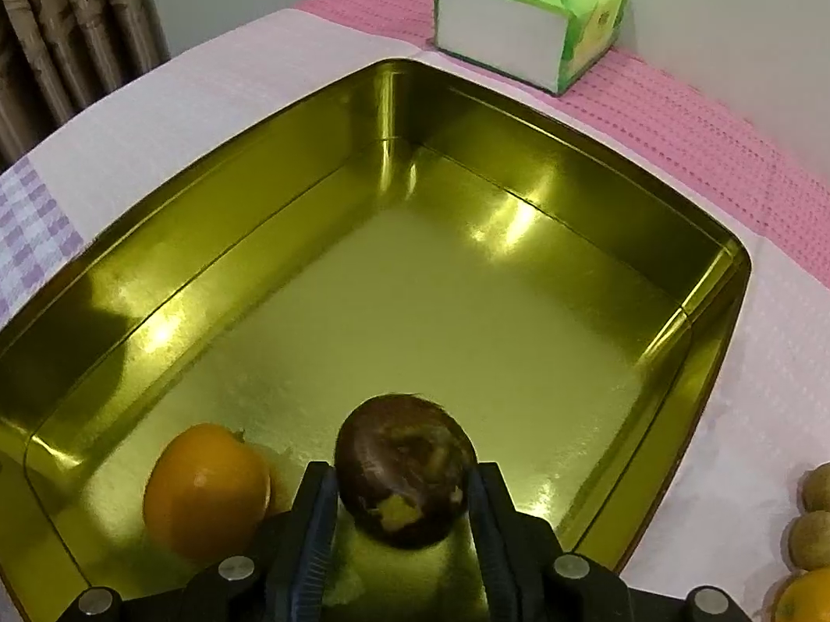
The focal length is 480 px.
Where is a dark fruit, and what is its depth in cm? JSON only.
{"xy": [406, 459], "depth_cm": 12.4}
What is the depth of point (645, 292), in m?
0.18
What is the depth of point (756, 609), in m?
0.12
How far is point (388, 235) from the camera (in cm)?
19.5
